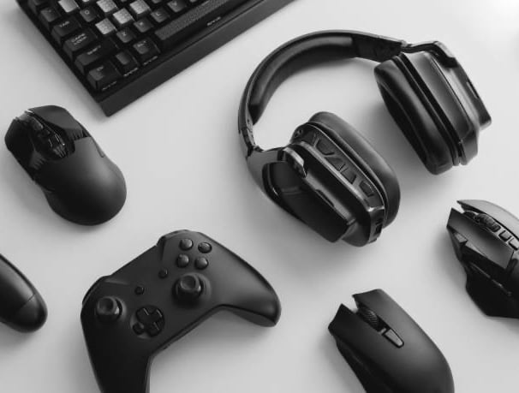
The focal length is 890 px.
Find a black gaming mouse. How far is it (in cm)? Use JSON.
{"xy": [67, 165], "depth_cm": 73.2}
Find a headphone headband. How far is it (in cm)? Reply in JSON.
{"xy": [317, 56], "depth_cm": 81.8}
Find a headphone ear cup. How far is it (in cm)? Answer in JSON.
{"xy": [419, 110], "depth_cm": 75.5}
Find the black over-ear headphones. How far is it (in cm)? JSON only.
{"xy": [340, 152], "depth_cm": 70.6}
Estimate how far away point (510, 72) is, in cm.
84.3
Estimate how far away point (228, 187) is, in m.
0.768
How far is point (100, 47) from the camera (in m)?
0.784
